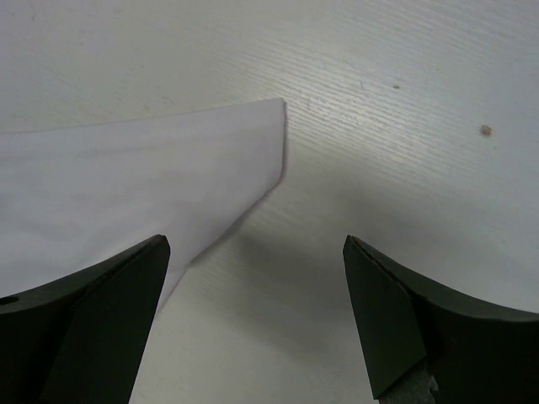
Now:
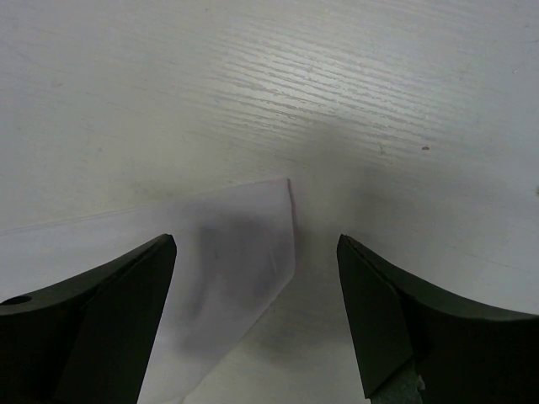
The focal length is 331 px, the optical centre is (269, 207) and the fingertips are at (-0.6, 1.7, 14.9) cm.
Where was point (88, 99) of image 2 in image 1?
[140, 25]
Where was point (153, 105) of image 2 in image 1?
[191, 34]
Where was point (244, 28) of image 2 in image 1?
out of view
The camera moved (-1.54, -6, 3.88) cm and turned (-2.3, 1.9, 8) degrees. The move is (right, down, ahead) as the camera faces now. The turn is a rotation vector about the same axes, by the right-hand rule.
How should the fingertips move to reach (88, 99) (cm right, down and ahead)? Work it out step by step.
Match in image 1: (140, 25)
Lens distortion: small
With the camera's turn undone = (140, 25) rotated by (2.3, -1.9, -8) degrees = (98, 26)
Disparity in y = 26 - 99 = -73 px
Pixels from centre = 26 - 207 = -181 px
Depth = (focal length * move down - pixels from centre * move ahead) / disparity = (331 * (-6) - (-181) * 3.88) / (-73) = (-1986 - (-702.28)) / (-73) = -1283.72 / (-73) = 17.6 cm
Right of the camera = (x - centre x) * depth / focal length = (88 - 269) * 17.6 / 331 = -9.6 cm
Down from the camera = (y - centre y) * depth / focal length = (99 - 207) * 17.6 / 331 = -5.7 cm
Offset = (right, down, depth) - fingertips = (-9.6, -5.7, 17.6) - (-0.6, 1.7, 14.9) = (-9.0, -7.4, 2.7) cm
Between the fingers? no
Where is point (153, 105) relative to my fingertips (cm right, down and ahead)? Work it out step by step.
Match in image 1: (191, 34)
Lens distortion: small
With the camera's turn undone = (191, 34) rotated by (2.3, -1.9, -8) degrees = (152, 29)
Disparity in y = 29 - 105 = -76 px
Pixels from centre = 29 - 207 = -178 px
Depth = (focal length * move down - pixels from centre * move ahead) / disparity = (331 * (-6) - (-178) * 3.88) / (-76) = (-1986 - (-690.64)) / (-76) = -1295.36 / (-76) = 17.0 cm
Right of the camera = (x - centre x) * depth / focal length = (153 - 269) * 17.0 / 331 = -6.0 cm
Down from the camera = (y - centre y) * depth / focal length = (105 - 207) * 17.0 / 331 = -5.2 cm
Offset = (right, down, depth) - fingertips = (-6.0, -5.2, 17.0) - (-0.6, 1.7, 14.9) = (-5.4, -6.9, 2.1) cm
Between the fingers? no
